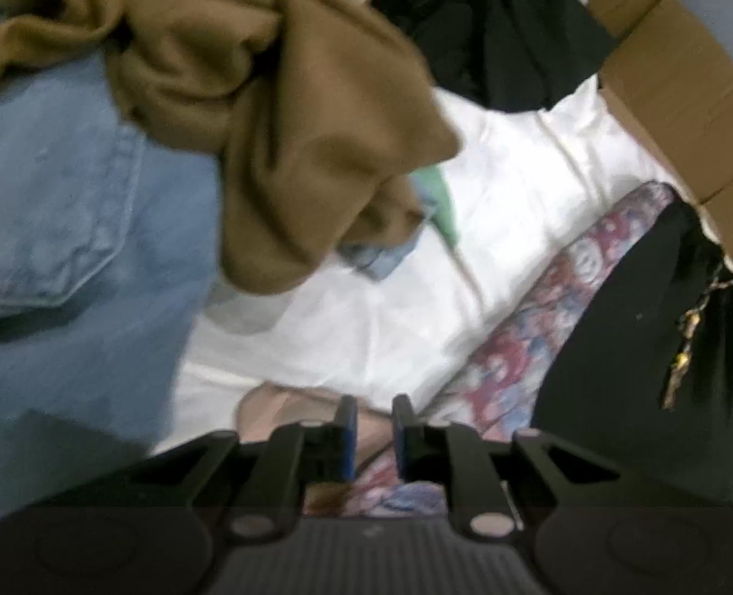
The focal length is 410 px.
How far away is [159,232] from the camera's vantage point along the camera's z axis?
12.1 cm

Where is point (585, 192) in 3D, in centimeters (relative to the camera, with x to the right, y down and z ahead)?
(20.4, -10.0, 32.9)

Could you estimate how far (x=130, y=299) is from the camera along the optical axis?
11.1 centimetres

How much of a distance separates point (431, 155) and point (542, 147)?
23.2 centimetres

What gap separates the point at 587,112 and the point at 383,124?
36.8cm

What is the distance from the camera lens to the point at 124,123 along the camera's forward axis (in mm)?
116

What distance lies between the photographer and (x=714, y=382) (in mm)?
305

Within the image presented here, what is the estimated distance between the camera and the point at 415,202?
0.699 ft

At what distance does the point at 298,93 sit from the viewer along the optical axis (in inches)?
4.55

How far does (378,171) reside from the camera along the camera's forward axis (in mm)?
147

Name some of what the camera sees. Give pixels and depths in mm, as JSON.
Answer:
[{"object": "bear-print garment", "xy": [521, 340], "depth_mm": 253}, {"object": "white sheet", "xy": [515, 180], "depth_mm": 296}]

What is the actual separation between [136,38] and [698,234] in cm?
53.4

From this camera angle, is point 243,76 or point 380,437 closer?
point 243,76

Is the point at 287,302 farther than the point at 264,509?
Yes

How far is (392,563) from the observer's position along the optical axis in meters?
0.05

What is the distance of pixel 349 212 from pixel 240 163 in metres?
0.05

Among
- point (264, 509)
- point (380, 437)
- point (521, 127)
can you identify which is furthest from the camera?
point (521, 127)

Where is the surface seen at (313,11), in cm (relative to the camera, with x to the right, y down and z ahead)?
(-1.8, -9.6, 10.9)
